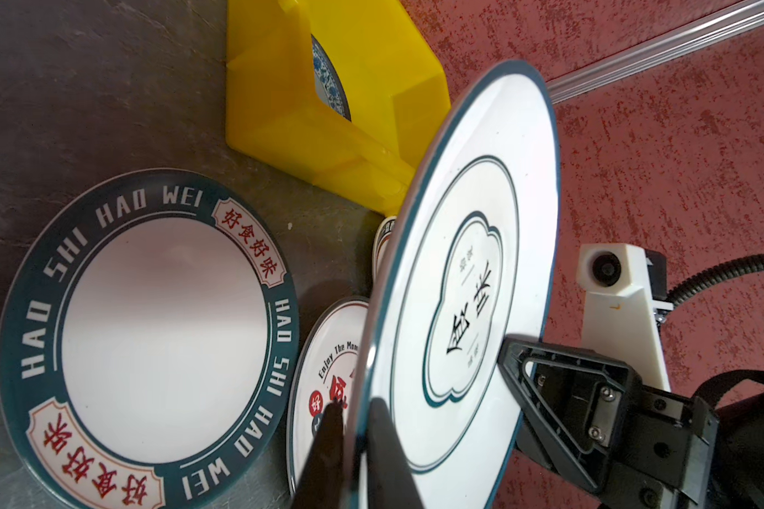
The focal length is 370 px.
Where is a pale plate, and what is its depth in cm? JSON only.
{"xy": [464, 275], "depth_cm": 14.4}
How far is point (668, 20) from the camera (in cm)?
61.5
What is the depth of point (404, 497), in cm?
6.5
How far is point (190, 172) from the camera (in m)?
0.247
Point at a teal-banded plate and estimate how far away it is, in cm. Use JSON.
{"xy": [147, 330], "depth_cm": 21.3}
